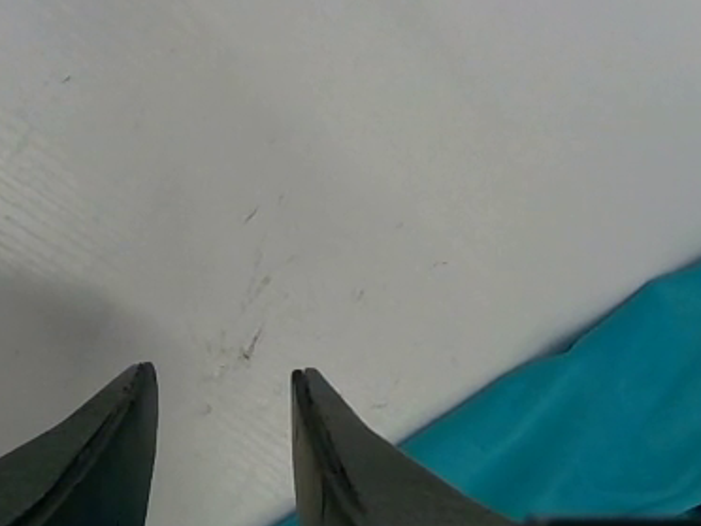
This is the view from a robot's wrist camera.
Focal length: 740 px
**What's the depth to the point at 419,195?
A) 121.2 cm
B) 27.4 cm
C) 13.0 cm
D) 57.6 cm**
B)

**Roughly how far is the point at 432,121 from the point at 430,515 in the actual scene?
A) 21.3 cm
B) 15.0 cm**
A)

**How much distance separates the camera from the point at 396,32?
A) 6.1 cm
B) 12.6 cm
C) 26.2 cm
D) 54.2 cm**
C)

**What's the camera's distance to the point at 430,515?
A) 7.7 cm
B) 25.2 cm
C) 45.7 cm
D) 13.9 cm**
A)

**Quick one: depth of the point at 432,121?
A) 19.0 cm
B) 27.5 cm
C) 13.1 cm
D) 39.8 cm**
B)

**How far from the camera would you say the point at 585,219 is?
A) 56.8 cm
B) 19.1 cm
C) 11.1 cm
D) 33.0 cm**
D)

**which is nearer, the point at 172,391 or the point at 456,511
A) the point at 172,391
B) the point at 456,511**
B)

